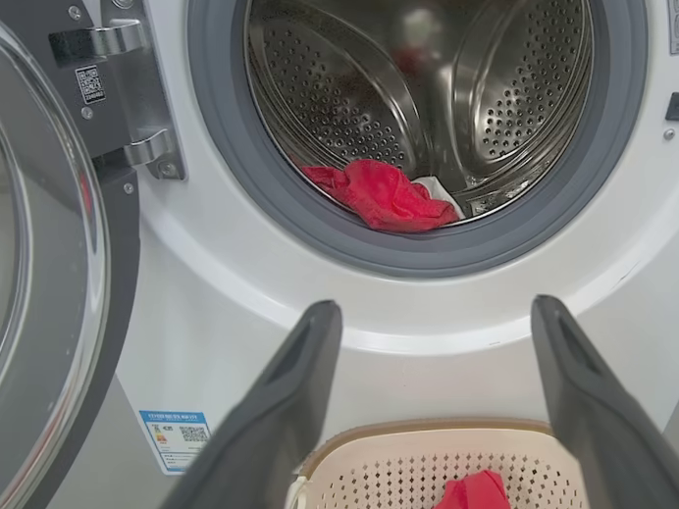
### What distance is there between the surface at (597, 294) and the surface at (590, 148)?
about 13.8 cm

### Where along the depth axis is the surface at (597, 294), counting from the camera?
about 40.1 cm

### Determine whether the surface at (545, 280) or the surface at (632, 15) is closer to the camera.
the surface at (632, 15)

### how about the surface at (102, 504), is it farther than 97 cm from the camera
nope

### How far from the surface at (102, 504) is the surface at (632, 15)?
about 74.2 cm

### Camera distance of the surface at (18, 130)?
about 28.1 cm

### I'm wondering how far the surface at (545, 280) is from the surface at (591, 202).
about 8.6 cm

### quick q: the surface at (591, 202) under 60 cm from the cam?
yep

